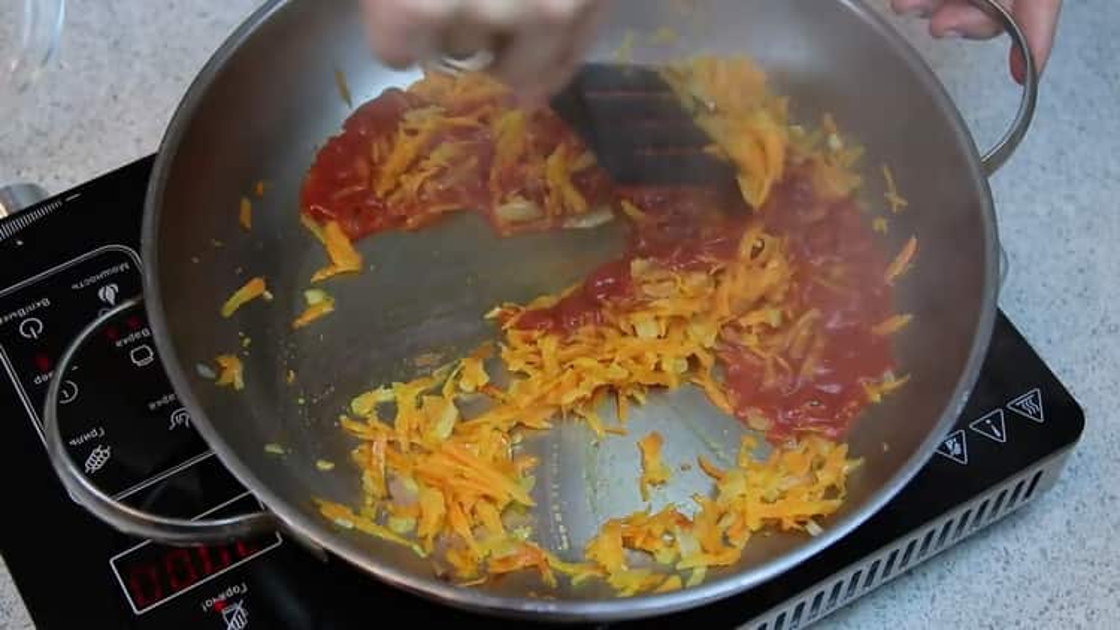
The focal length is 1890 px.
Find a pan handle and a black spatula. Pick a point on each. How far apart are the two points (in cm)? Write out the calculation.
Pan handle: pixel (118, 508), depth ~ 66.1 cm
Black spatula: pixel (639, 127), depth ~ 84.7 cm
Gap in the image plane ~ 24.4 cm
Depth gap = 84.7 - 66.1 = 18.6 cm
Distance = sqrt(gap in the image plane**2 + depth gap**2) = sqrt(24.4**2 + 18.6**2) = 30.7 cm
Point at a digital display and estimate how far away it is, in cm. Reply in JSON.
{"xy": [179, 568], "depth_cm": 71.5}
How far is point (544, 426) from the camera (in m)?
0.773
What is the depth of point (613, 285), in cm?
81.3
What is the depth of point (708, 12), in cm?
88.9
